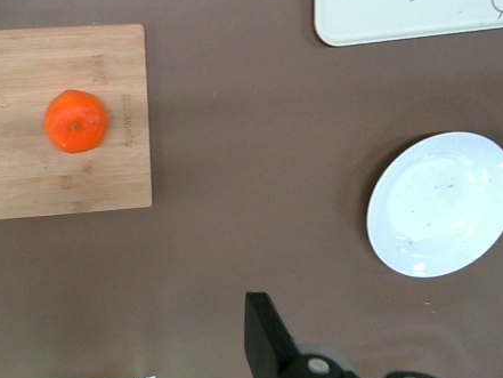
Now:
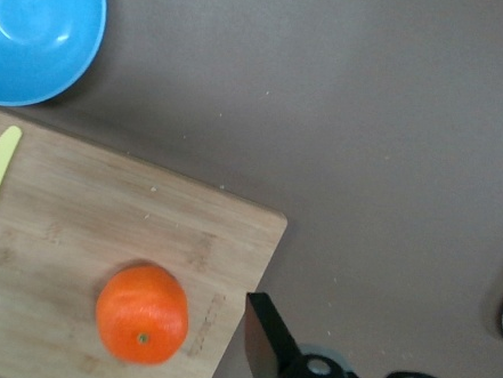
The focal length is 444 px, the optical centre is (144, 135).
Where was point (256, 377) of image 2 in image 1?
on the gripper
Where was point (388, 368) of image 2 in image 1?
[264, 100]
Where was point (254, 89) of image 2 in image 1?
out of view
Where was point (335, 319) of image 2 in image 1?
[213, 81]
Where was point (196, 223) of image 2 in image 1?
[86, 52]
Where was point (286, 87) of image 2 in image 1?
out of view
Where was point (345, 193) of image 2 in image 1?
out of view
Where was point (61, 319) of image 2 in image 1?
[33, 158]
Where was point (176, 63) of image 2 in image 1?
out of view
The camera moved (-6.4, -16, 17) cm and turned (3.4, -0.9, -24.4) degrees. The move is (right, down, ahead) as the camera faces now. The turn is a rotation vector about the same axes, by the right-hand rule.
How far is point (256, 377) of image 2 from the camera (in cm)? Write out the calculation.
Match in image 1: it moves with the camera, so can't triangulate
Depth: about 13.5 cm
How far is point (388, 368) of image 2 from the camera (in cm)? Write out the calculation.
Match in image 1: (264, 100)
Lens distortion: small
With the camera's turn undone = (264, 100) rotated by (-3.4, 0.9, 24.4) degrees = (270, 180)
Disparity in y = 180 - 368 = -188 px
Pixels from centre = 180 - 135 = 45 px
Depth = (focal length * move down - pixels from centre * move ahead) / disparity = (444 * (-16) - 45 * 17) / (-188) = (-7104 - 765) / (-188) = -7869 / (-188) = 41.9 cm
